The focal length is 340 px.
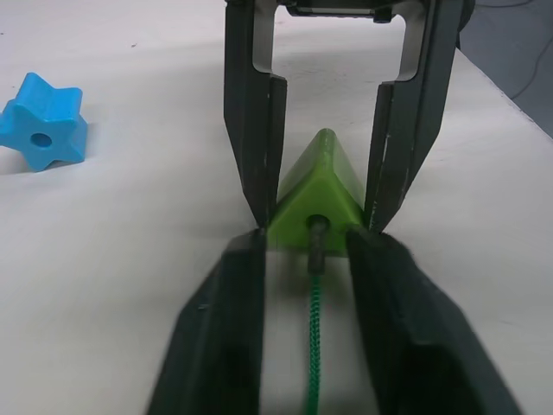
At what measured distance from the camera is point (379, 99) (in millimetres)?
94

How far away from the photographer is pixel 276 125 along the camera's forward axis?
99mm

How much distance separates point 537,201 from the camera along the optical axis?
0.403 ft

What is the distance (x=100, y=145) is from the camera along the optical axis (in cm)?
16.1

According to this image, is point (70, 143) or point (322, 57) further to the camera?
point (322, 57)

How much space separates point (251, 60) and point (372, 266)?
0.064 meters

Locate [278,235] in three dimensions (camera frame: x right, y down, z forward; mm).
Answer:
(1, 9, 108)

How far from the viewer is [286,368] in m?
0.088

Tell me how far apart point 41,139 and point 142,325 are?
99 mm

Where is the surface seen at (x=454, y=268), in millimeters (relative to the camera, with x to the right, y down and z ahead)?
(56, 19, 106)

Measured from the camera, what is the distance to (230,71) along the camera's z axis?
0.097 metres

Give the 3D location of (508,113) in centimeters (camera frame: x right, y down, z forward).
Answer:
(11.0, -4.4, 15.9)

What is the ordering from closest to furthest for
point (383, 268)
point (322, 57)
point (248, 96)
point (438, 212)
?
1. point (383, 268)
2. point (248, 96)
3. point (438, 212)
4. point (322, 57)

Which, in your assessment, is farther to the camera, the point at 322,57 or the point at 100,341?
the point at 322,57

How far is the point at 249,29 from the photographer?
0.303 ft

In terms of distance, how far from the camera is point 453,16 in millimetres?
84

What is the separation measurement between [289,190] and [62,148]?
0.356 feet

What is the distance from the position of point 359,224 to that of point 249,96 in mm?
48

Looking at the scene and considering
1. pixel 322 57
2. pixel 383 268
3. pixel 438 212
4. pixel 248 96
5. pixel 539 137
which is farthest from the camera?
pixel 322 57

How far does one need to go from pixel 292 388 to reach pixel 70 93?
0.152 m

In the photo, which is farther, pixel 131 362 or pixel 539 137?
pixel 539 137

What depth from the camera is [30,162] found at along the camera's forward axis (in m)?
0.148

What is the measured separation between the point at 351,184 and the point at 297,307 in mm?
41
